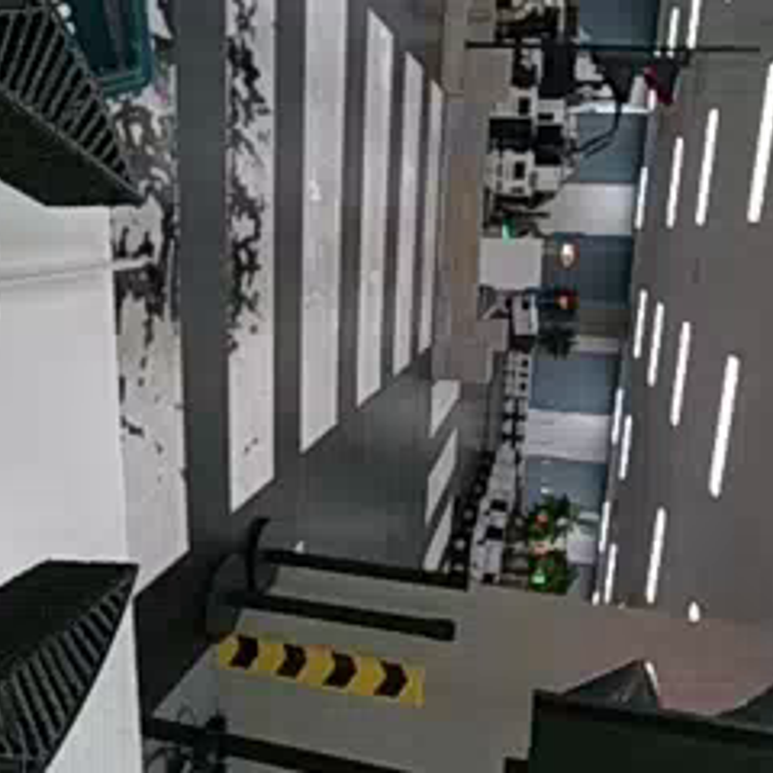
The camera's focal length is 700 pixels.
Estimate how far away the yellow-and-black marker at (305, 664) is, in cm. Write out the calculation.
Actual size ≈ 77.5 cm
Edge pixels: (221, 648), (423, 688)
Apparent size = √((423 - 221)² + (688 - 648)²) = 206 px
Depth = focal length · actual size / apparent size = 700 · 77.5 / 206 = 263.3 cm
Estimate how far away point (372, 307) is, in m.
4.370
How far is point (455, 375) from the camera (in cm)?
680.8
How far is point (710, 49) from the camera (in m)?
6.115
